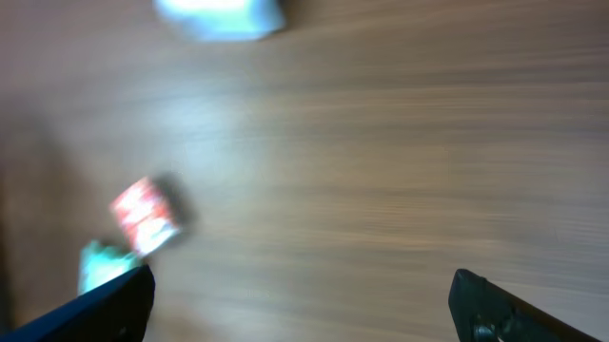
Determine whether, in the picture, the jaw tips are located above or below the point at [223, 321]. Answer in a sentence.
The jaw tips appear above the point at [223, 321] in the picture.

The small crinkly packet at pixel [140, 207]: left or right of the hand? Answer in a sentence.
The side of the gripper that the small crinkly packet at pixel [140, 207] is on is the left.

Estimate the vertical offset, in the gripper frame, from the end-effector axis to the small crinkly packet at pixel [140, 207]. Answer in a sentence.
The up/down move of the end effector in its own frame that lines it up with the small crinkly packet at pixel [140, 207] is 4.2 in down.

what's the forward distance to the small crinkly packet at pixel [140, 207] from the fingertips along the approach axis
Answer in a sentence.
Ignoring sideways offset, the small crinkly packet at pixel [140, 207] is ahead of the fingertips along the tool axis by 8.5 in.

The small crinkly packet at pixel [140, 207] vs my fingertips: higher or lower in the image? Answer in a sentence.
In the image, the small crinkly packet at pixel [140, 207] appears higher than the fingertips.

